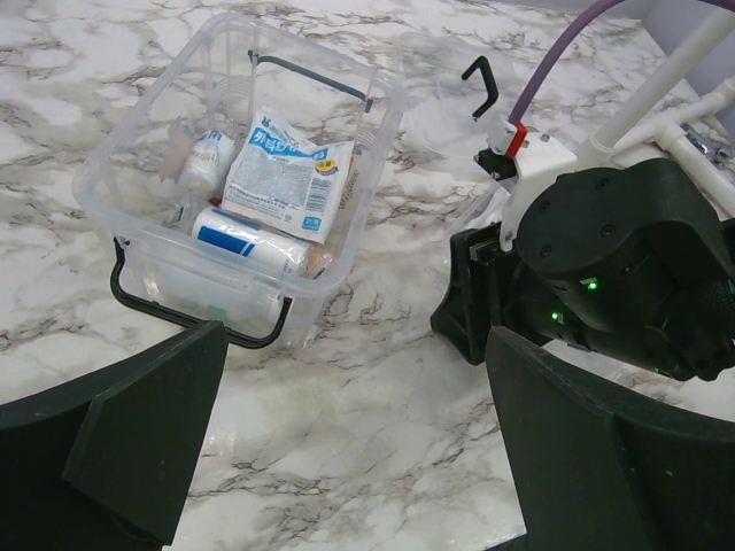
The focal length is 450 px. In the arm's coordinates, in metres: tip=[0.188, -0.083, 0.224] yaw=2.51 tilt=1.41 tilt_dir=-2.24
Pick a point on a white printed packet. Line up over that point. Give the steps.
White printed packet: pixel (284, 184)
Where the gripper would land: (286, 451)
Gap right in the image ≈ -0.026 m
Gap up in the image ≈ 0.199 m
Image right, in the arm's axes = (cos(yaw), sin(yaw)) = (cos(2.51), sin(2.51)) = (-0.807, 0.590)
Image up, in the arm's axes = (-sin(yaw), cos(yaw)) = (-0.590, -0.807)
Move = gap right × image right + gap up × image up = -0.026 × (-0.807, 0.590) + 0.199 × (-0.590, -0.807) = (-0.096, -0.176) m
Target = tip + move = (0.188, -0.083) + (-0.096, -0.176) = (0.092, -0.259) m
Distance to move = √((-0.096)² + (-0.176)²) = 0.200 m
Lined up to begin with (within 0.02 m)? 0.200 ≥ 0.02, so no
